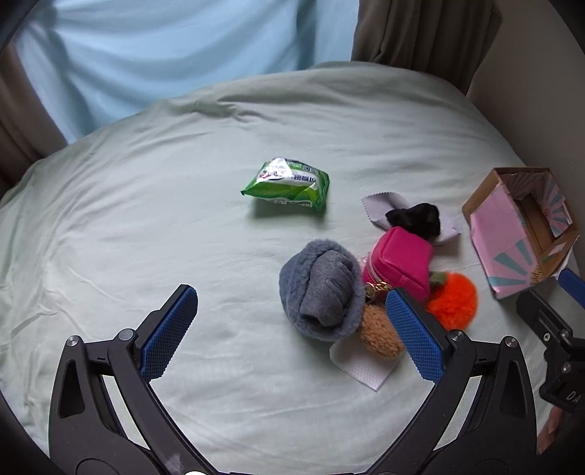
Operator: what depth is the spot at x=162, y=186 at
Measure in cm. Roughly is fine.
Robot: 31 cm
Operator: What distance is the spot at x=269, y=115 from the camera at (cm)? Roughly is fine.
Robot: 40 cm
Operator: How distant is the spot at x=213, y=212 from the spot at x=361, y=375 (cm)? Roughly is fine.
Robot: 27 cm
